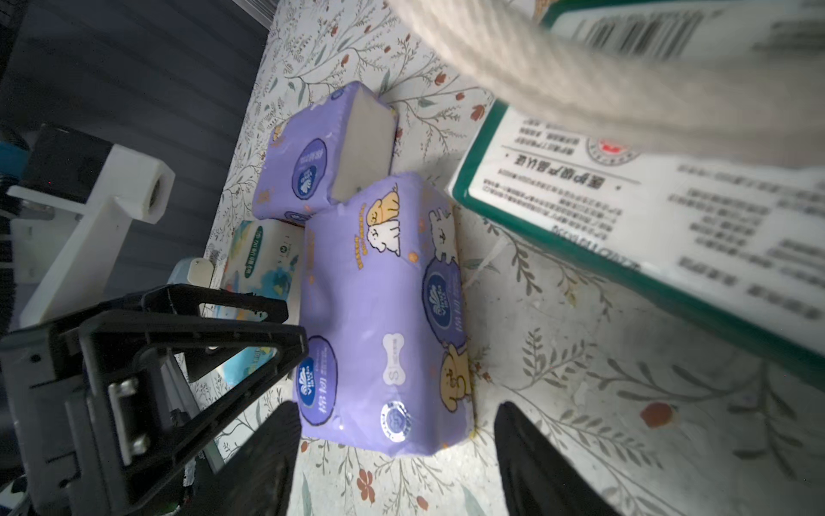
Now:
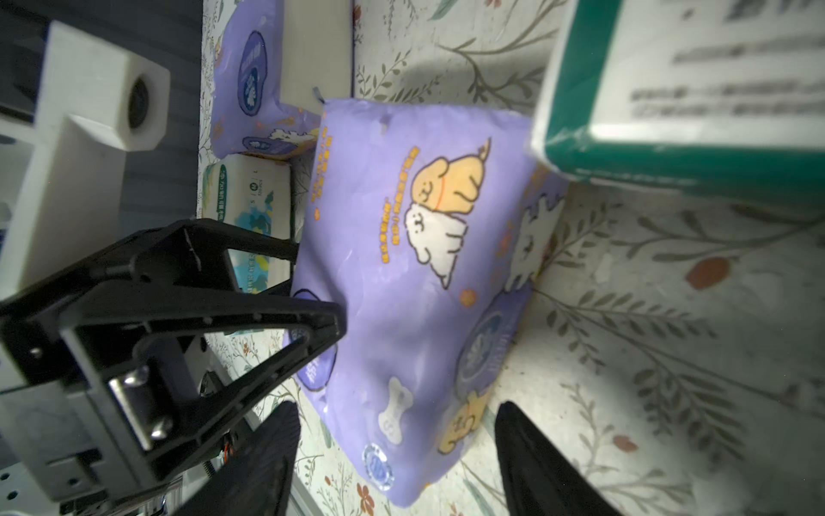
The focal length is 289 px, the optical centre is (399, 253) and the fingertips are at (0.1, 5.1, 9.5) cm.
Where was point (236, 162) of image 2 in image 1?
[273, 226]
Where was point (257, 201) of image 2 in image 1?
[283, 261]
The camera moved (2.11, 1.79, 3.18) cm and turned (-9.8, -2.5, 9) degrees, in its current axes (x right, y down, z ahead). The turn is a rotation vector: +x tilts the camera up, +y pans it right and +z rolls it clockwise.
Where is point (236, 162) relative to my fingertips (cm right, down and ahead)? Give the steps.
Match in image 1: (273, 226)
Lens distortion: small
With the camera's turn undone = (273, 226) rotated by (9.8, 2.5, -9) degrees = (278, 196)
Shift in x = 278 − 236 = 42 px
Pixels from centre = 278 − 399 = -121 px
Depth = (focal length × move right − pixels from centre × move ahead) / shift = (289 × 2.11 − (-121) × 3.18) / 42 = (609.79 − (-384.78)) / 42 = 994.57 / 42 = 23.7 cm
Right of the camera ≈ -13.4 cm
Down from the camera ≈ -6.9 cm
From the fingertips = (right, down, depth) − fingertips = (-13.4, -6.9, 23.7) − (0.1, 5.1, 9.5) = (-13.5, -12.0, 14.2) cm
Between the fingers? no
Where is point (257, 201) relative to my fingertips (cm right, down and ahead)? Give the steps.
Match in image 1: (283, 261)
Lens distortion: small
With the camera's turn undone = (283, 261) rotated by (9.8, 2.5, -9) degrees = (296, 229)
Shift in x = 296 − 257 = 39 px
Pixels from centre = 296 − 399 = -103 px
Depth = (focal length × move right − pixels from centre × move ahead) / shift = (289 × 2.11 − (-103) × 3.18) / 39 = (609.79 − (-327.54)) / 39 = 937.33 / 39 = 24.0 cm
Right of the camera ≈ -11.9 cm
Down from the camera ≈ -4.1 cm
From the fingertips = (right, down, depth) − fingertips = (-11.9, -4.1, 24.0) − (0.1, 5.1, 9.5) = (-12.0, -9.2, 14.5) cm
Between the fingers? no
